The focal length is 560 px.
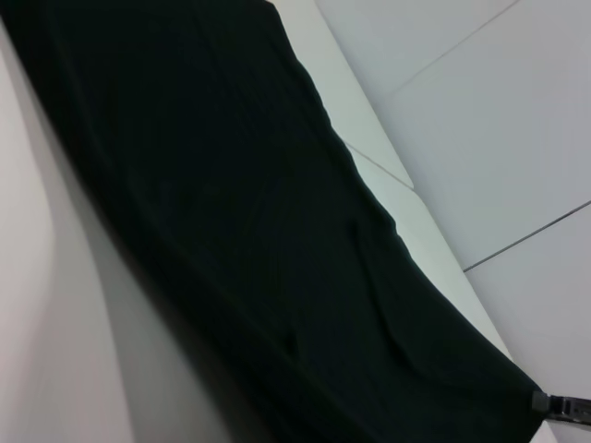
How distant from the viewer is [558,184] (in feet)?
3.028

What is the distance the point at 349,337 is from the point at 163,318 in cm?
19.2

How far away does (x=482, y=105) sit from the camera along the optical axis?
1.004 metres

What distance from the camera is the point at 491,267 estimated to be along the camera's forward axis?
96.2 cm

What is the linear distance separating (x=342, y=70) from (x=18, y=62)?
831 mm

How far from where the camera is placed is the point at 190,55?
1.636ft

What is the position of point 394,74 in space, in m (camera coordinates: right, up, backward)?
(0.206, 0.294, -1.102)

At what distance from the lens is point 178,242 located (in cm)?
32.2

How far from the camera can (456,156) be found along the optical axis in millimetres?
1018

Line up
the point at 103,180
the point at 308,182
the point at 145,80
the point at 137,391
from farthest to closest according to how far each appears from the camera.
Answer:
1. the point at 308,182
2. the point at 145,80
3. the point at 103,180
4. the point at 137,391

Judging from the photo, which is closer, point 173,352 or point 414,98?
point 173,352

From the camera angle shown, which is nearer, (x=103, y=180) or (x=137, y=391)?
(x=137, y=391)

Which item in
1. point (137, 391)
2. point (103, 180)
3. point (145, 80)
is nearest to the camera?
point (137, 391)

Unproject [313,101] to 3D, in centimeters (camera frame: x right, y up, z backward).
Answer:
(3.0, 15.4, -70.0)

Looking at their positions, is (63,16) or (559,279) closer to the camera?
(63,16)

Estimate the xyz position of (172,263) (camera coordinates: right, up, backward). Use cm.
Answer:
(-6.3, -2.1, -30.4)

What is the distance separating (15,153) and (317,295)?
24.1 centimetres

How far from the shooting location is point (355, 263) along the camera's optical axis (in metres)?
0.530

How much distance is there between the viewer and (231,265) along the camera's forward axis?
14.00 inches

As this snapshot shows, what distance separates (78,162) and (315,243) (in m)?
0.236

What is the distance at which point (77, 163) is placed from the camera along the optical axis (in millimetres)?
295

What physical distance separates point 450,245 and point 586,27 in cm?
41.9

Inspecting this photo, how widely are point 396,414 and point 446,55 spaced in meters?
0.799
